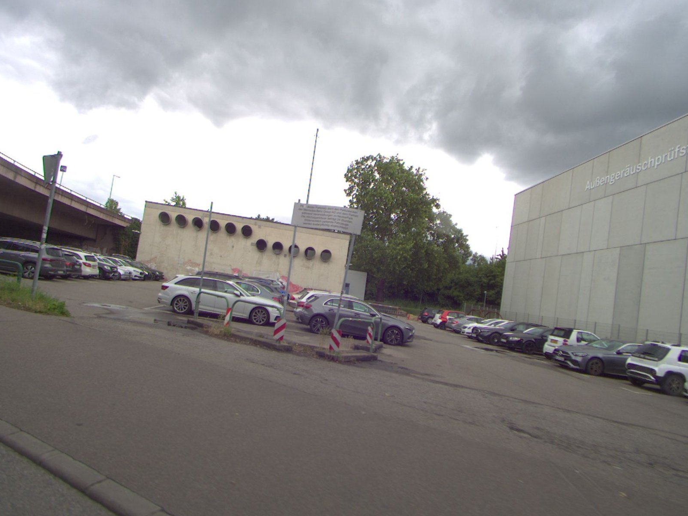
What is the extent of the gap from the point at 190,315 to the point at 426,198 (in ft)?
128

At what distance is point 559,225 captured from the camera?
143 feet

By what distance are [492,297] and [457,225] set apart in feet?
71.5

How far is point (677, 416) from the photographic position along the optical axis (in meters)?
10.5

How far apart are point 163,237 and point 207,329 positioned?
2985 centimetres

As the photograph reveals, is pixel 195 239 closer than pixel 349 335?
No

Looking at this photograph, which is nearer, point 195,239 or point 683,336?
point 683,336

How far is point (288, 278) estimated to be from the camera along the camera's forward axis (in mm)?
39293

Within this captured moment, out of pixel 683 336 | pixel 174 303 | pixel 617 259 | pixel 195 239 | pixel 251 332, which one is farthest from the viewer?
pixel 195 239

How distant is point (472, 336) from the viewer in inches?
985

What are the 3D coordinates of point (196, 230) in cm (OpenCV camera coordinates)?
(-1360, -242, 3845)

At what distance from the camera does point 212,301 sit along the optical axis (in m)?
14.9

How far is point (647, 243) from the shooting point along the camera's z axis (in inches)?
1262

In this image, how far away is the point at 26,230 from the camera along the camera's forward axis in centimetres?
5445

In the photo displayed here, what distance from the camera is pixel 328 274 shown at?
39797 millimetres

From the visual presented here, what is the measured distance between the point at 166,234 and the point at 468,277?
1971 inches

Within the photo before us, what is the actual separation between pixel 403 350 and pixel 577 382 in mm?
5378

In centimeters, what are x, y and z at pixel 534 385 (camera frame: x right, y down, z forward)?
(511, 330, 1170)

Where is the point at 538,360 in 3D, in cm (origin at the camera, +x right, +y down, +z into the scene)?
(842, 425, 1889)

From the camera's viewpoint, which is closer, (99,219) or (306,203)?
(306,203)

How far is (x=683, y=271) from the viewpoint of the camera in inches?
1132

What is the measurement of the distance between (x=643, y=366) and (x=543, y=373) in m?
3.45

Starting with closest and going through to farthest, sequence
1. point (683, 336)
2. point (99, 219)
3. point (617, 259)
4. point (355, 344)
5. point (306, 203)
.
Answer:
point (306, 203) → point (355, 344) → point (683, 336) → point (617, 259) → point (99, 219)
